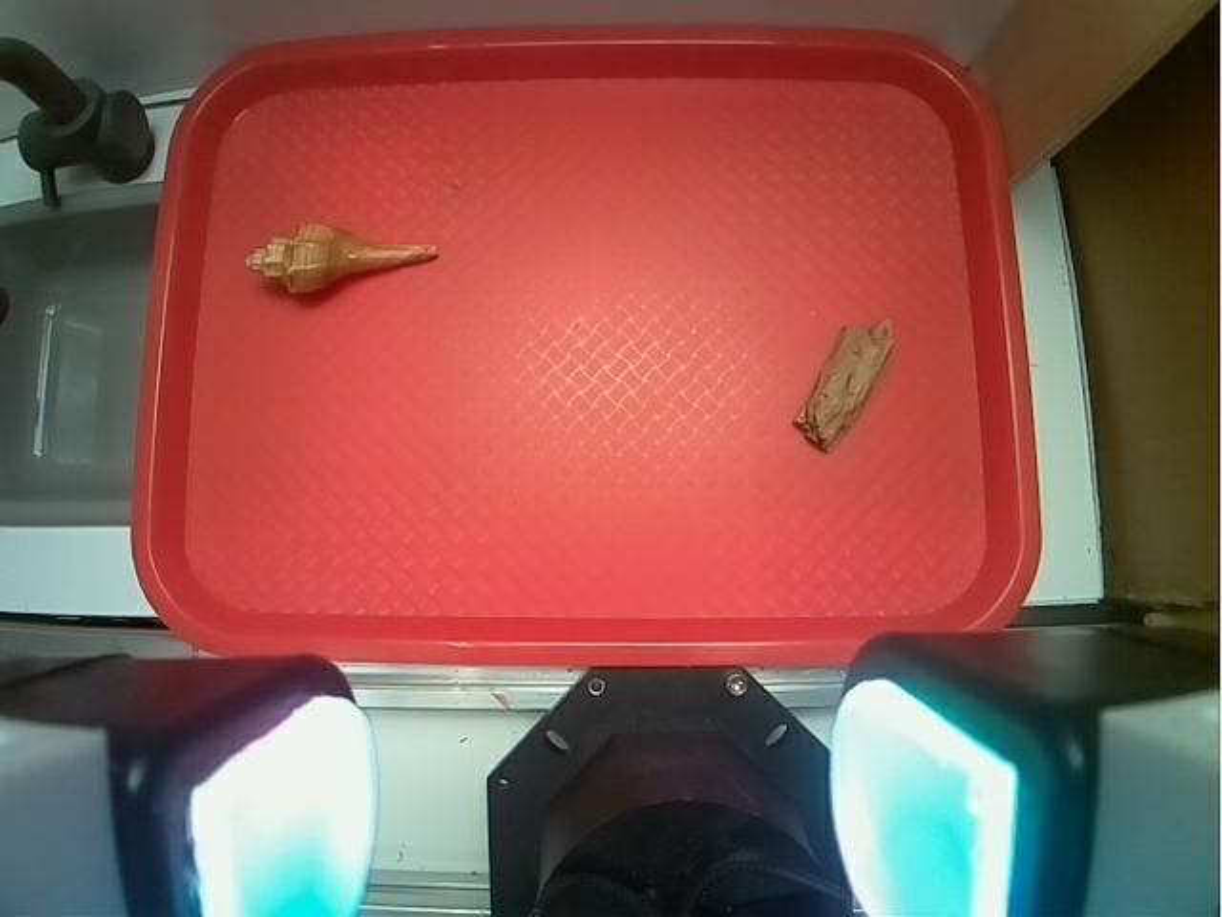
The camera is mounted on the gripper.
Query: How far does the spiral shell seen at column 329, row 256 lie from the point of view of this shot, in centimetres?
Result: 29.0 centimetres
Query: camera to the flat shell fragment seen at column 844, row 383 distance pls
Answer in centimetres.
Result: 28.7 centimetres
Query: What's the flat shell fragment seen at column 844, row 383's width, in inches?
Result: 0.9 inches
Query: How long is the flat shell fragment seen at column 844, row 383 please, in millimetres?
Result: 64 millimetres
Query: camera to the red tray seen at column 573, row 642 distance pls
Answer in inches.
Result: 10.8 inches
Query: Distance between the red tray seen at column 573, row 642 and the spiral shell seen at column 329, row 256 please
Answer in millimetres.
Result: 210 millimetres
